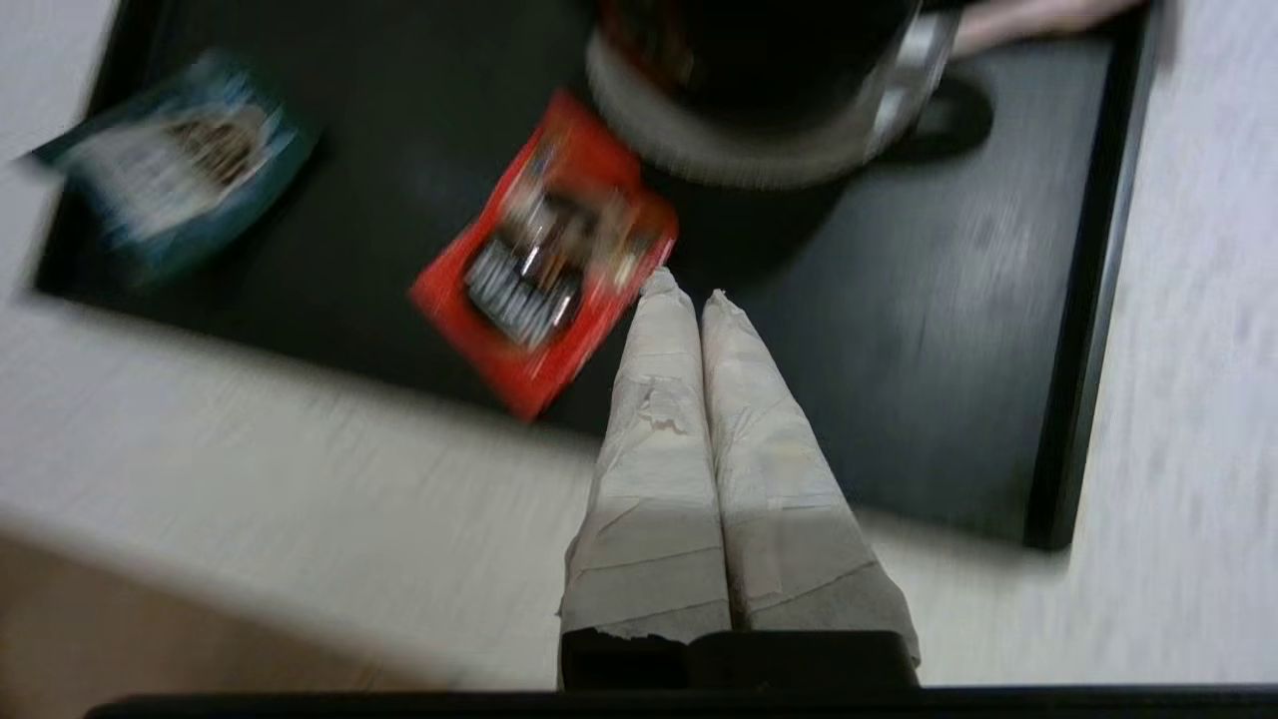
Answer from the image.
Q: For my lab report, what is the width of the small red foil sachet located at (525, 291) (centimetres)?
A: Around 7.9 cm across.
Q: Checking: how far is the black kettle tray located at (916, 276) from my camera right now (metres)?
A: 0.171 m from the camera.
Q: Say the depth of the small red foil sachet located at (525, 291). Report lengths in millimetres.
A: Maybe 196 mm.
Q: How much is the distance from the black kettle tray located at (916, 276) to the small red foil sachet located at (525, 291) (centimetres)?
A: Estimated: 11.1 cm.
